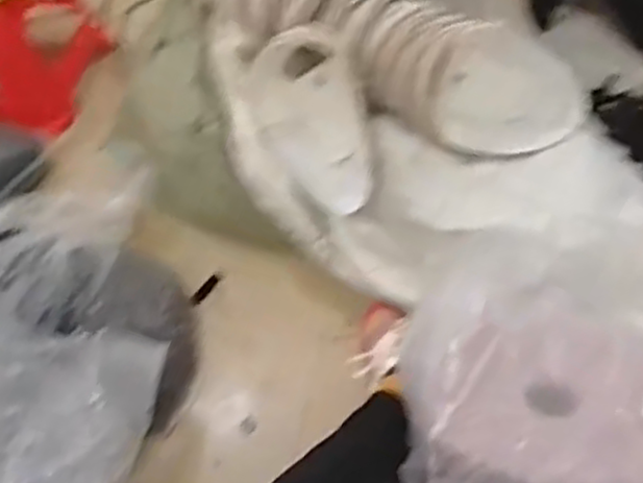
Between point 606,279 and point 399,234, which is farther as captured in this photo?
point 399,234

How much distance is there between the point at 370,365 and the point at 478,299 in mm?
198

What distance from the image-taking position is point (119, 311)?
103.8 cm

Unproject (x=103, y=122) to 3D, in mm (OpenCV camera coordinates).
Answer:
(-386, -210, 1430)

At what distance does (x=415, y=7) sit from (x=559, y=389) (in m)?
0.577

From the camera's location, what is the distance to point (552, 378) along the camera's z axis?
0.822 metres

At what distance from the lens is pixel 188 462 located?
105.0 cm

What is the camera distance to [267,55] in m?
1.097

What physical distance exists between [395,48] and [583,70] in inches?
16.36

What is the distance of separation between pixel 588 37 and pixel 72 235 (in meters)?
0.886

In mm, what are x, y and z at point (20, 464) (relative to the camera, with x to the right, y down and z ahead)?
(-330, 246, 865)

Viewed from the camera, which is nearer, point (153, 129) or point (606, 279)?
point (606, 279)

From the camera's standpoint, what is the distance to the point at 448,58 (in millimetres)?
1102

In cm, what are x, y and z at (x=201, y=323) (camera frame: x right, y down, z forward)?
(-18.1, 12.6, 118.9)

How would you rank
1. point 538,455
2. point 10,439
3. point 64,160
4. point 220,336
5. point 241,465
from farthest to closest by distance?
point 64,160, point 220,336, point 241,465, point 10,439, point 538,455

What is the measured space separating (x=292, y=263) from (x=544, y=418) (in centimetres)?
55.1

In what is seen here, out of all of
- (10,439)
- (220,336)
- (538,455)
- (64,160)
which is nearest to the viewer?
(538,455)

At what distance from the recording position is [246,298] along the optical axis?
1.215 m

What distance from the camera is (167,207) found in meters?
1.293

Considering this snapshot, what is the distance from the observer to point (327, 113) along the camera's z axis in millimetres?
1095

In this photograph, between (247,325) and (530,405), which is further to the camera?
(247,325)

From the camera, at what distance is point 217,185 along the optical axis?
1.288 m

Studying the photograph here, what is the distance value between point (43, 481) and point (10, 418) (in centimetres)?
10.2
